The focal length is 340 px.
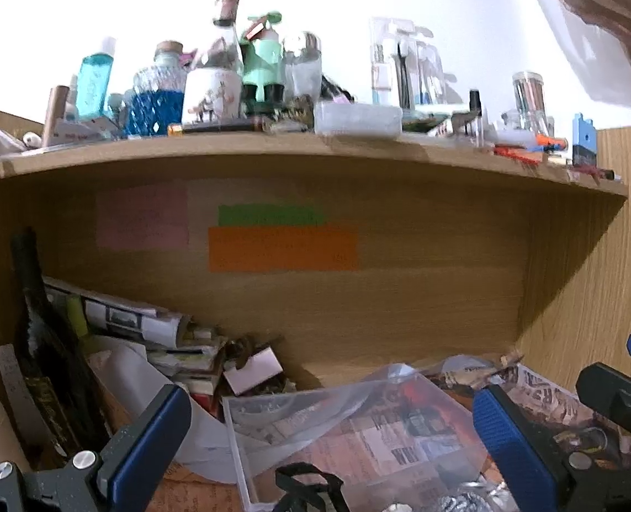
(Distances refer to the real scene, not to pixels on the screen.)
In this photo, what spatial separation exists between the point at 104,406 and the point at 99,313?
102mm

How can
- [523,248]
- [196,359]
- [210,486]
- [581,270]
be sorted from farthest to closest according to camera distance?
[523,248] > [581,270] > [196,359] > [210,486]

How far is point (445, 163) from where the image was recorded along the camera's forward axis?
261 millimetres

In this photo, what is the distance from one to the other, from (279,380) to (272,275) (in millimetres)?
149

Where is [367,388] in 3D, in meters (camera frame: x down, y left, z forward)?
(0.166, -0.066, 0.400)

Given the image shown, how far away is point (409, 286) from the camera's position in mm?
505

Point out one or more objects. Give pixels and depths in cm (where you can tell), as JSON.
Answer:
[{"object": "dark wine bottle", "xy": [40, 355]}, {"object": "wooden shelf", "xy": [277, 156], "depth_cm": 26.1}, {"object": "clear plastic box", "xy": [332, 432]}]

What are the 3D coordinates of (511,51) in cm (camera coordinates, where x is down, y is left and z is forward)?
(-40.5, -36.1, 48.0)

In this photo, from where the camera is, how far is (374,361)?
51.5 centimetres

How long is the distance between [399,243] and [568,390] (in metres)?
0.363

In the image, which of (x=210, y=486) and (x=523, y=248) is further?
(x=523, y=248)

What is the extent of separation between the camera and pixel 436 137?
265 mm

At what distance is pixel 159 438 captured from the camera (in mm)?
78

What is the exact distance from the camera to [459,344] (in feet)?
1.749

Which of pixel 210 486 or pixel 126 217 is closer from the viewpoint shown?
pixel 210 486

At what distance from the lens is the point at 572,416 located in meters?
0.366

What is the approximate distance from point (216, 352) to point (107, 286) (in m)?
0.214

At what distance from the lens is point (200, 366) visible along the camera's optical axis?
1.152ft
